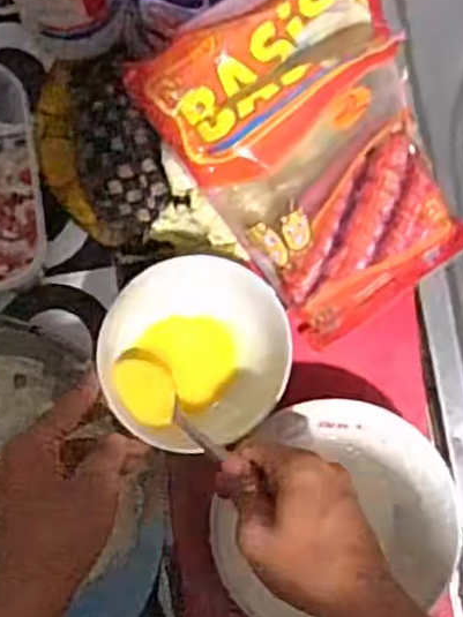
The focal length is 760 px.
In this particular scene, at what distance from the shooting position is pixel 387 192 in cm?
48.9

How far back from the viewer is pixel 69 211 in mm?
525

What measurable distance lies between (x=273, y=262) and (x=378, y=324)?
91 millimetres

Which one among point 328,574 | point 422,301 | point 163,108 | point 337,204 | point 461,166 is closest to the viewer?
point 328,574

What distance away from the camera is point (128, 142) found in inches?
20.78

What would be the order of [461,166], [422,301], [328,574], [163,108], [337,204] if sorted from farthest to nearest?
[461,166]
[422,301]
[337,204]
[163,108]
[328,574]

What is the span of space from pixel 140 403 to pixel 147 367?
27mm

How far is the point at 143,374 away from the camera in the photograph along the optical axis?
0.478 meters

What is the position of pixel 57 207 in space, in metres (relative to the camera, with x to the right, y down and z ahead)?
(-0.119, -0.069, 0.524)

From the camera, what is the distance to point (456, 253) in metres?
0.527

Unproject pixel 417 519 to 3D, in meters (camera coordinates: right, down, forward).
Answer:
(0.120, 0.137, 0.490)

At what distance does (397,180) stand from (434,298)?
9.0 centimetres

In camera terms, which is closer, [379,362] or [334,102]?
[334,102]

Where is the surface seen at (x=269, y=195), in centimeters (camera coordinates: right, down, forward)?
(2.3, -7.0, 48.5)

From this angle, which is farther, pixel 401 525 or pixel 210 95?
pixel 401 525

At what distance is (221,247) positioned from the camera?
503mm

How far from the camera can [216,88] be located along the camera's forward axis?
1.435 ft

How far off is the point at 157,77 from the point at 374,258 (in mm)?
179

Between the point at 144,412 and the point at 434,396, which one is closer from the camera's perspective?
the point at 144,412

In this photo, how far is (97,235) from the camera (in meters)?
0.530

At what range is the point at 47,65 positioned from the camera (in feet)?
1.773

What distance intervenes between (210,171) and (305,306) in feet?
0.364

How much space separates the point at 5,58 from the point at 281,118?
0.219 m
